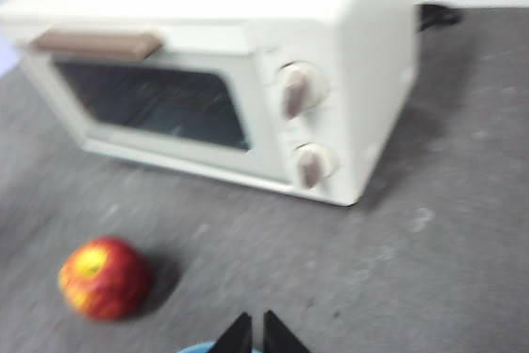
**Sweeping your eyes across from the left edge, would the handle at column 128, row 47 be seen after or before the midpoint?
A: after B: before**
B

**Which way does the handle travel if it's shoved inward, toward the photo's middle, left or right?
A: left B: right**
B

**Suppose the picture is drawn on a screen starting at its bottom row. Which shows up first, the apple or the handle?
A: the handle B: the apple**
B

